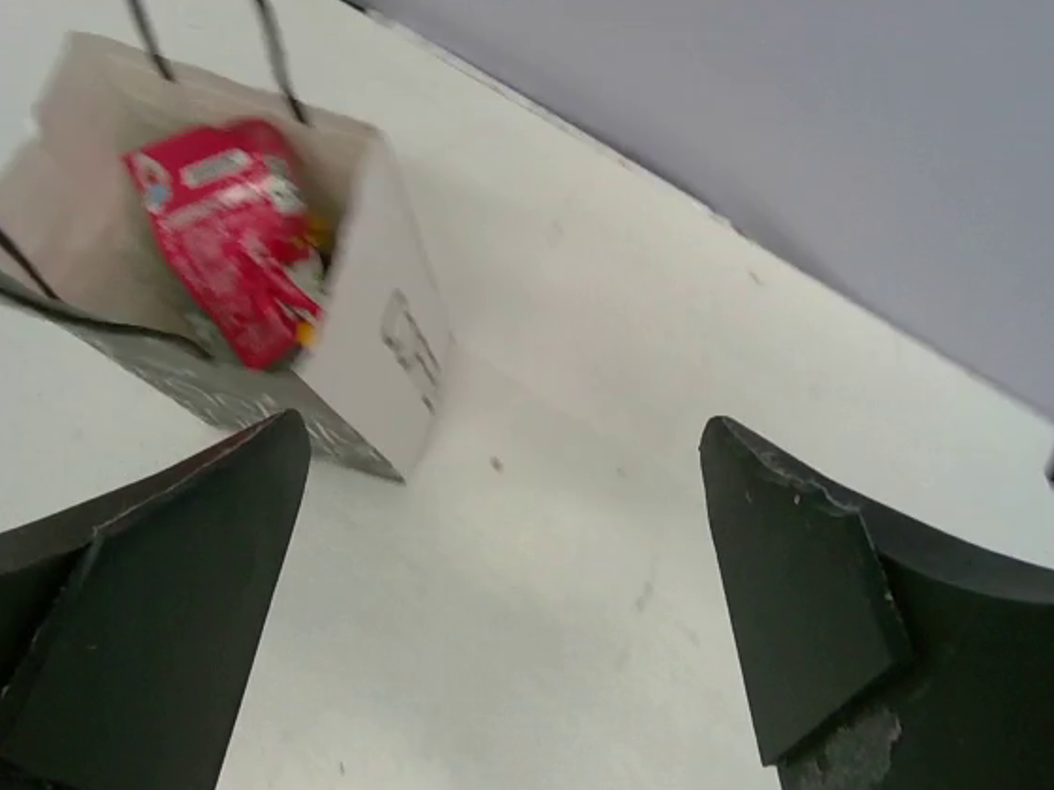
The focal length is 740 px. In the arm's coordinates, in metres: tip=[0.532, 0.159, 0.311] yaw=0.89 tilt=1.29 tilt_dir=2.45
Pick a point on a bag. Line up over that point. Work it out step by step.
Bag: pixel (64, 200)
Going straight down, the gripper lands at: (510, 580)
Offset right in the image ~ -0.164 m
Offset up in the image ~ 0.110 m
Image right, in the arm's axes = (cos(yaw), sin(yaw)) = (cos(0.89), sin(0.89)) = (0.629, 0.777)
Image up, in the arm's axes = (-sin(yaw), cos(yaw)) = (-0.777, 0.629)
Move = offset right * image right + offset up * image up = -0.164 * (0.629, 0.777) + 0.110 * (-0.777, 0.629) = (-0.189, -0.058) m
Goal = tip + move = (0.532, 0.159) + (-0.189, -0.058) = (0.343, 0.101) m
Distance to move = sqrt((-0.189)**2 + (-0.058)**2) = 0.198 m
Already lined up (within 0.02 m)? 0.198 >= 0.02, so no
